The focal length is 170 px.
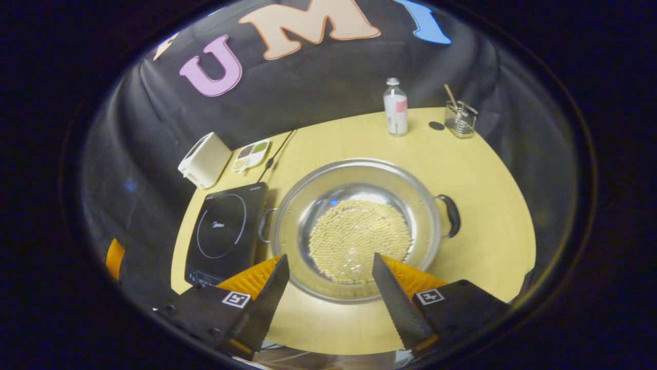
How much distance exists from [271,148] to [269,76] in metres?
0.312

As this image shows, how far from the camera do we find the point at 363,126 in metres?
0.513

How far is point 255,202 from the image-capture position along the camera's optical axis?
366 mm

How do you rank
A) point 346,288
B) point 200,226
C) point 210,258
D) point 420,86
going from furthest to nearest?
point 420,86
point 200,226
point 210,258
point 346,288

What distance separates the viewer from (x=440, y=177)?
319mm

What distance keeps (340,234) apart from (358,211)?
64 millimetres

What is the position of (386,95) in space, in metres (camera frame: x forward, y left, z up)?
(0.347, -0.148, 0.275)

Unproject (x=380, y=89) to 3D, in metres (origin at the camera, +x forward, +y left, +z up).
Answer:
(0.457, -0.179, 0.395)

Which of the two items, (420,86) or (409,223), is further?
(420,86)

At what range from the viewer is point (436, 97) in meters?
0.442

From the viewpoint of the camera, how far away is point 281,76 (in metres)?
0.414

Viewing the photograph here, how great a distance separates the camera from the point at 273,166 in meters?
0.516

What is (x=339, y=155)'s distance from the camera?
1.492 feet

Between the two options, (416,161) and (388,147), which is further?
(388,147)

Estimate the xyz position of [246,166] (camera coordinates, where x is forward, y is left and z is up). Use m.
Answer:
(0.536, 0.301, 0.092)

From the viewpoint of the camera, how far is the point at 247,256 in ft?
0.934

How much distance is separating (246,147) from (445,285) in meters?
0.774

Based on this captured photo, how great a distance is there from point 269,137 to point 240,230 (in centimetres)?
47.9

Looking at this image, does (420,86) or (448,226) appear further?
(420,86)

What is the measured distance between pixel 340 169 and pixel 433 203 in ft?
0.625

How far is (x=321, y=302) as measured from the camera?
0.242 metres

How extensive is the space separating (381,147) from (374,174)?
6.36 inches

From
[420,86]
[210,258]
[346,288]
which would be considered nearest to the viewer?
[346,288]
